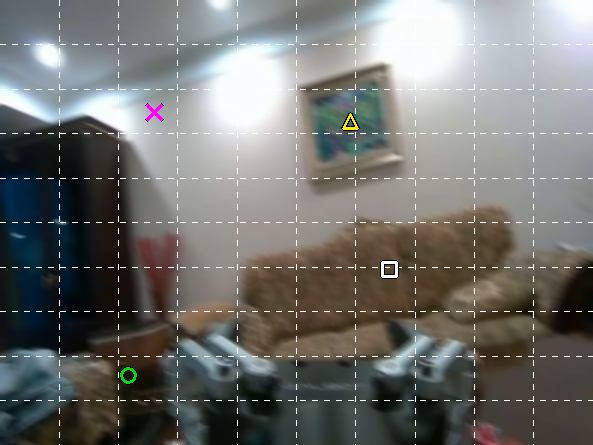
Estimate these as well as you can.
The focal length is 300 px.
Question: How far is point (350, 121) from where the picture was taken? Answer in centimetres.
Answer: 264 cm

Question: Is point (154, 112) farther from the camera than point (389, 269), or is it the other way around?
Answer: point (154, 112)

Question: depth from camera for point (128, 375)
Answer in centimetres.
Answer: 152 cm

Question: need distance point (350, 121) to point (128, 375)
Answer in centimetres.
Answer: 214 cm

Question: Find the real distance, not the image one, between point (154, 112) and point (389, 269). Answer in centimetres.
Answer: 247 cm

